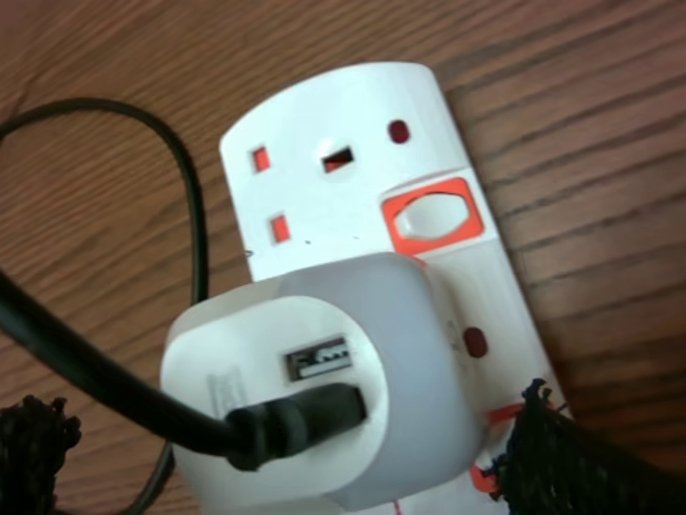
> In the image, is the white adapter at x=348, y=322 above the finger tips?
yes
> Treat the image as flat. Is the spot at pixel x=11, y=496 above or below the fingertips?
below
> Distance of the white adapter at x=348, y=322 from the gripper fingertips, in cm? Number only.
2.7
